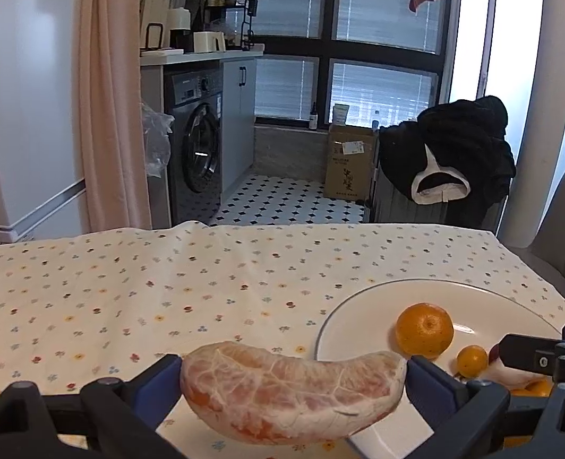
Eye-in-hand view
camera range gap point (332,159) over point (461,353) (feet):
7.2
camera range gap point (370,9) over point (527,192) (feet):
4.0
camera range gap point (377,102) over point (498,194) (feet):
5.1
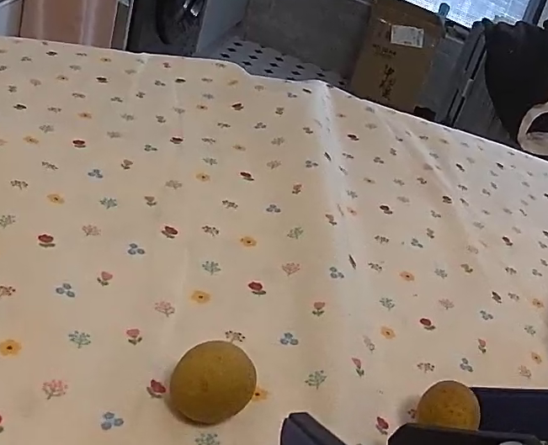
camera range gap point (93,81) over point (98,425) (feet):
0.6
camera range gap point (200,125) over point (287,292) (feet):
0.3
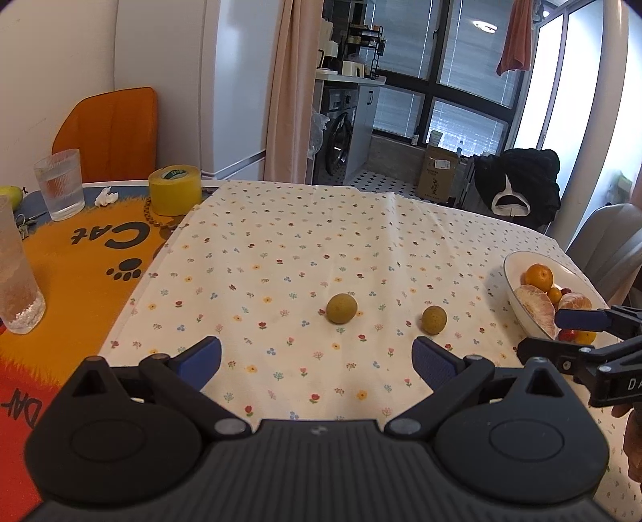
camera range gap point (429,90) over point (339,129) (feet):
1.6
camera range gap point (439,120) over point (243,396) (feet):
7.1
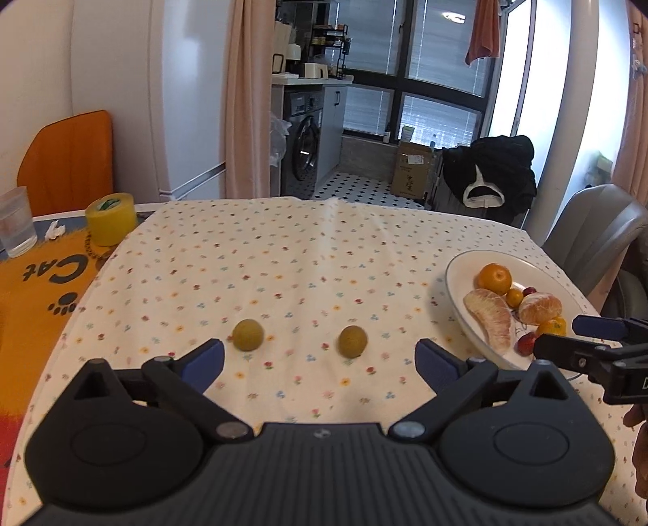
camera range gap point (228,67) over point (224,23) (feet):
0.4
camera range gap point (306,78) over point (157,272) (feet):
3.9
